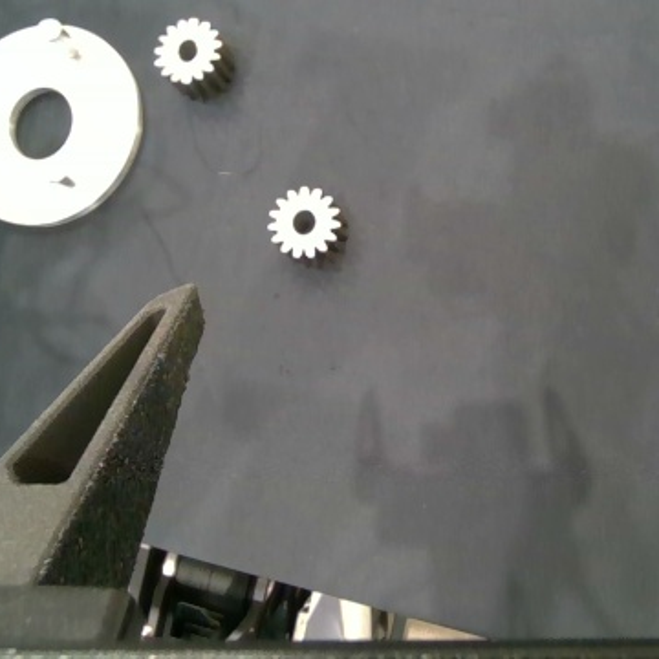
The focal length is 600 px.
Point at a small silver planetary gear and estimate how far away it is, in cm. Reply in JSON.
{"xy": [194, 63], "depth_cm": 36.0}
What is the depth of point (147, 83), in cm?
39.2
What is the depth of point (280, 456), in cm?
35.6
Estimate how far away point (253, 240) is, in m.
0.371
